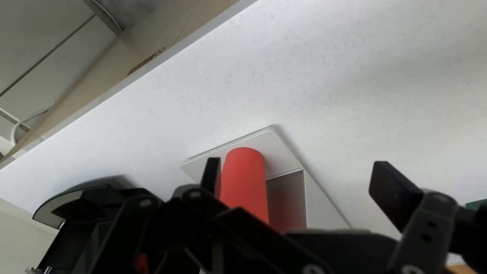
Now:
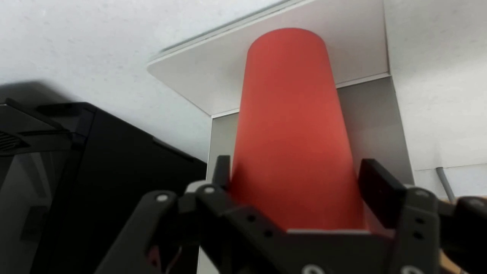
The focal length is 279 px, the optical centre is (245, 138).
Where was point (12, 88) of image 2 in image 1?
[106, 179]
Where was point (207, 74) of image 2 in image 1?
hidden
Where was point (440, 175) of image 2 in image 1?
hidden
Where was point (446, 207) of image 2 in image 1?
on the gripper
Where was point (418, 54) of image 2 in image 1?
[319, 159]
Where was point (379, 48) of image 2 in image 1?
[289, 156]
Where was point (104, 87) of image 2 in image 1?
[156, 178]
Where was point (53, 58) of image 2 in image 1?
[134, 162]
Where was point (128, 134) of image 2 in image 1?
hidden
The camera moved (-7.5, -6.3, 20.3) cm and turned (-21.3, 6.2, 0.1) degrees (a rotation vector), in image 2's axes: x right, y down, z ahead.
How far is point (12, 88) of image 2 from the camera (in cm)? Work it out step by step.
In image 1: (106, 179)
Lens distortion: small
Without the rotation = (106, 179) rotated by (21.3, -6.2, -0.1) degrees = (63, 73)
Parallax in x = 63 − 12 = 51 px
Pixels from centre = 63 − 245 = -182 px
Depth = (focal length × move right − pixels from centre × move ahead) / parallax = (279 × (-7.5) − (-182) × 20.3) / 51 = (-2092.5 − (-3694.6)) / 51 = 1602.1 / 51 = 31.4 cm
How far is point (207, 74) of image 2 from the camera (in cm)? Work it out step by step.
In image 1: hidden, so can't triangulate
Depth ≈ 23.5 cm
